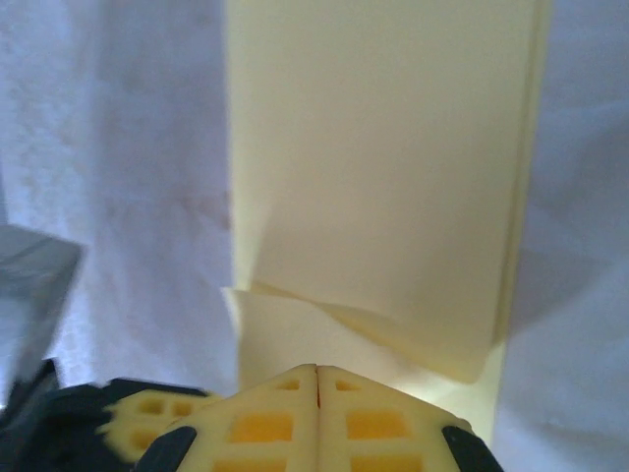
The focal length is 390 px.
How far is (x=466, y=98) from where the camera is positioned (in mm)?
86

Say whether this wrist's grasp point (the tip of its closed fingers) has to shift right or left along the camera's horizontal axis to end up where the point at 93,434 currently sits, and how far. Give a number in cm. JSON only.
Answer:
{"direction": "left", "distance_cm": 7.2}

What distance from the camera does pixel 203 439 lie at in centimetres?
6.0

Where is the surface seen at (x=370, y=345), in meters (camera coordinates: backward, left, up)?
(-0.116, -0.017, -0.032)

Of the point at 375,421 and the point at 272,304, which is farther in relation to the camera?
the point at 272,304

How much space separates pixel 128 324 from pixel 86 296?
0.08m

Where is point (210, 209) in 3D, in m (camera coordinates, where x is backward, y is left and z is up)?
(-0.164, 0.044, 0.013)

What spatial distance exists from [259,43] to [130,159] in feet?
0.39

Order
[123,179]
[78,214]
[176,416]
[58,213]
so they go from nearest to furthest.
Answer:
[176,416]
[123,179]
[78,214]
[58,213]

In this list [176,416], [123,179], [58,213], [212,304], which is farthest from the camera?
[58,213]

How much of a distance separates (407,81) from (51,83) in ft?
1.00

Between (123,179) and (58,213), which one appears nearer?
(123,179)

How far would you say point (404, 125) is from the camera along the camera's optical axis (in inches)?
3.81

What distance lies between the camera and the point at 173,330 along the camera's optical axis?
20.7 cm

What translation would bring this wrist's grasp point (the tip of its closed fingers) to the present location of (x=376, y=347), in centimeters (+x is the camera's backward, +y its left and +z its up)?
(-2.1, -1.8, 0.4)

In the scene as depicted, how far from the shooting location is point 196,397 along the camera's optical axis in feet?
0.51

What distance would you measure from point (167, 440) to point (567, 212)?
83 mm

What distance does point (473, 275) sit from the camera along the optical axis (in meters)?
0.09

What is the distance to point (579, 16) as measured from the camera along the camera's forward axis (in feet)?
0.23

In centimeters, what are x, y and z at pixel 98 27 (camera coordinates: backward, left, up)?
(-21.4, 12.1, 12.0)

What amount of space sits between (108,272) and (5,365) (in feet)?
0.56

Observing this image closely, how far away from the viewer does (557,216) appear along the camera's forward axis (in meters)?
0.08

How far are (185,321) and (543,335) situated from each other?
0.535 ft

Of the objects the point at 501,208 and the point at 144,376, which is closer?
the point at 501,208

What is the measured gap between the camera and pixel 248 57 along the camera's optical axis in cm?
13.3

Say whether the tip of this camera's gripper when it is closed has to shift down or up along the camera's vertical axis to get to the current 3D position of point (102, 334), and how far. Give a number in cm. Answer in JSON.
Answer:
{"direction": "down", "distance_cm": 3.7}

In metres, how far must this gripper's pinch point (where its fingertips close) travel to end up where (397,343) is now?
0.03
